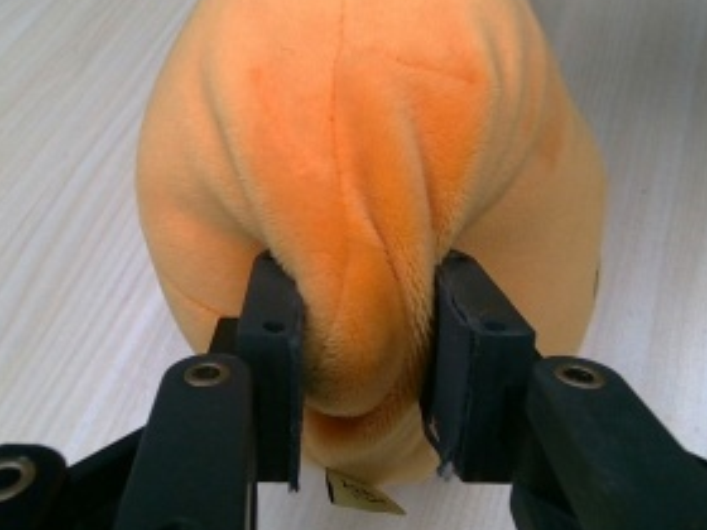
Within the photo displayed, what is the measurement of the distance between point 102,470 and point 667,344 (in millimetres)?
187

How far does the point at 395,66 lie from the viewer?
0.276ft

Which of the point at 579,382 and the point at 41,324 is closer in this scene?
the point at 579,382

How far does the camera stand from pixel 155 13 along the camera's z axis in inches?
12.62

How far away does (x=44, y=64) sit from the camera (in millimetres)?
312

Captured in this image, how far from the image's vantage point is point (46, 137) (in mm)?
280

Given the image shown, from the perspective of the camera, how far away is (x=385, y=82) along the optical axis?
3.29 inches

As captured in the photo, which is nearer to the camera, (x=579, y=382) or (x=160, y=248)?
(x=579, y=382)

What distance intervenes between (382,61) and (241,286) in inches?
1.81

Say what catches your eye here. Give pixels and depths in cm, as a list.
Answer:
- orange plush (372, 150): 8.3 cm

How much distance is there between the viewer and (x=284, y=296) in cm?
8.3

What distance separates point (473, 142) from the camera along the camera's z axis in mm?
87

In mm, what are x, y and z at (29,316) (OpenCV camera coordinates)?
(-140, 22, 226)

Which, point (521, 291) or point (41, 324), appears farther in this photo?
point (41, 324)

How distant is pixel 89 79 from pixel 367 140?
27.7cm

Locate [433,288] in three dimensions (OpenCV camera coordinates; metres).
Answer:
(0.012, 0.004, 0.089)

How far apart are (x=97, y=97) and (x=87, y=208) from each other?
0.252 ft

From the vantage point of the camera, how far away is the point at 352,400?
8.9 cm
